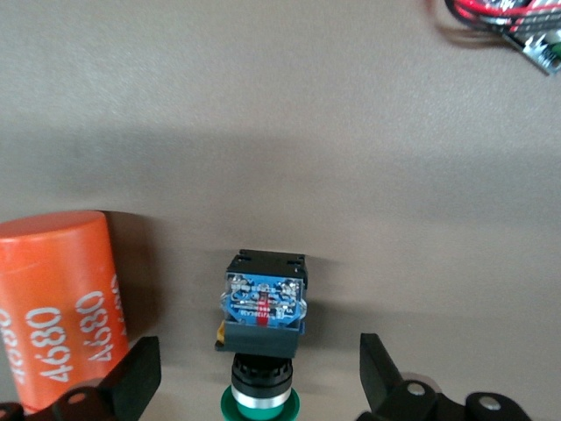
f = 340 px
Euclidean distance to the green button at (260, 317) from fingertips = 0.028 m.
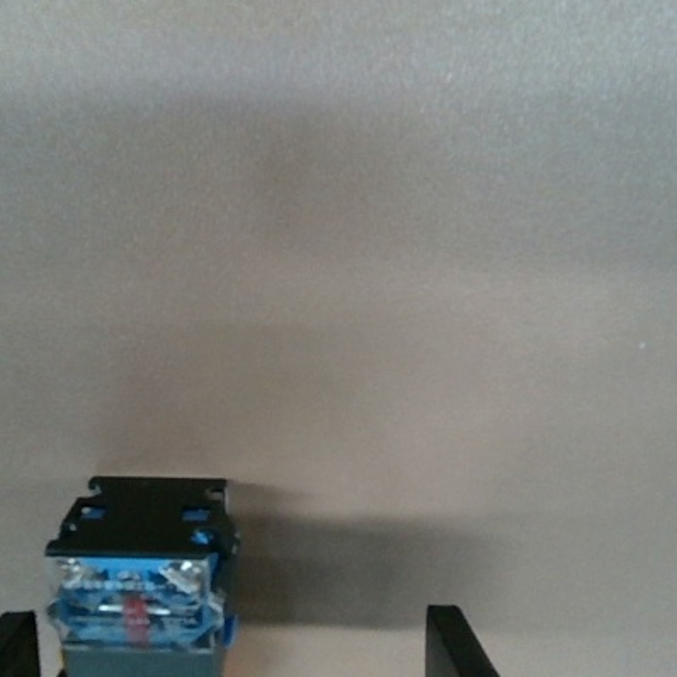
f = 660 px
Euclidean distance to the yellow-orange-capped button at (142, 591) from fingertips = 0.041 m.
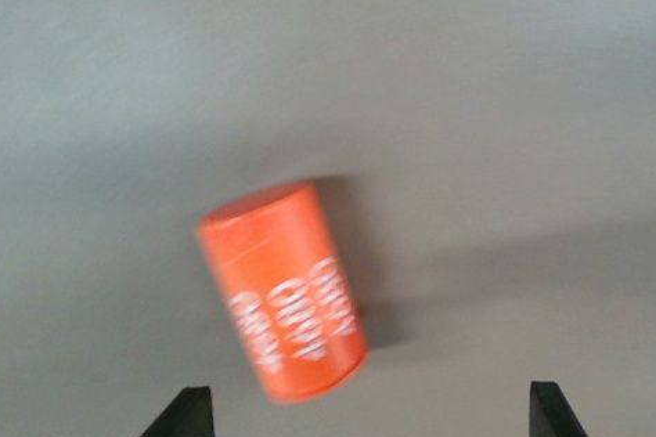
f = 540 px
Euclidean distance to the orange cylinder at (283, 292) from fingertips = 0.062 m.
